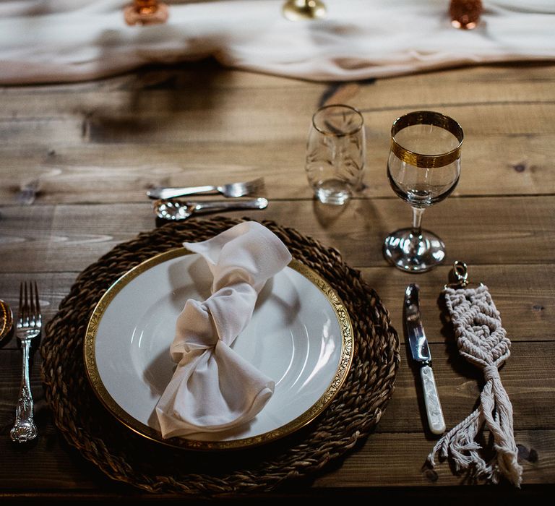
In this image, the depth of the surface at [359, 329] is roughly 105.8 centimeters.
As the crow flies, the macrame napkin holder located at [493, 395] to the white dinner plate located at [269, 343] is 22.9 centimeters.
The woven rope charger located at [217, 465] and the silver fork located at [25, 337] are 26.3 centimeters apart.
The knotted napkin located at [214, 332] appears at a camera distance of 100.8 centimeters.
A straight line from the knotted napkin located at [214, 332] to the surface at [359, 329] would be 15.4 centimeters long.
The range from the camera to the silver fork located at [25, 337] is 107.8 centimeters.
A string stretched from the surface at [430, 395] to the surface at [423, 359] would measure 4.3 centimeters.
